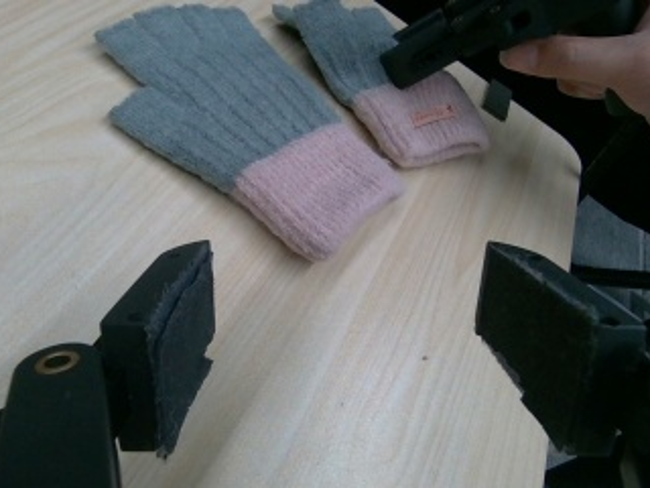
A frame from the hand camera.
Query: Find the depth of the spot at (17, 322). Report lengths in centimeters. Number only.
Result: 13.9
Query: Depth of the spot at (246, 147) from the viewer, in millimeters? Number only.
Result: 200
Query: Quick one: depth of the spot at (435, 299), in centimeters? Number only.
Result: 21.6
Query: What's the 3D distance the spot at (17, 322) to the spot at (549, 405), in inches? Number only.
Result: 6.0
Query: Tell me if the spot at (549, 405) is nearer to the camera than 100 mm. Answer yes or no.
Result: yes
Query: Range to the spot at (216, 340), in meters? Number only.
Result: 0.163
